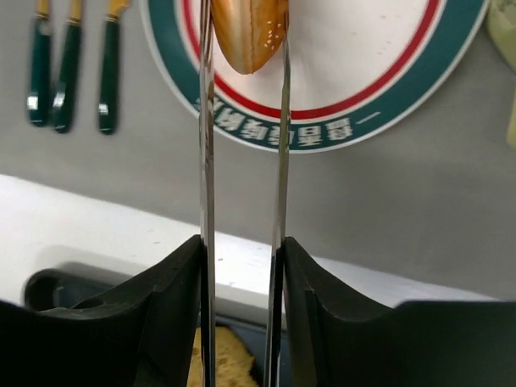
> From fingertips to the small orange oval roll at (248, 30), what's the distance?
10.2 cm
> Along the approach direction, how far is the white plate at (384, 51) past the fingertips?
11.4 cm
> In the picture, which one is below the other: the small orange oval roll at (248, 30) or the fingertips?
the fingertips
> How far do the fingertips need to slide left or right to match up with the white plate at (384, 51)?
8.2 cm to the right
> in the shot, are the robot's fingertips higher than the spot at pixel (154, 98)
no
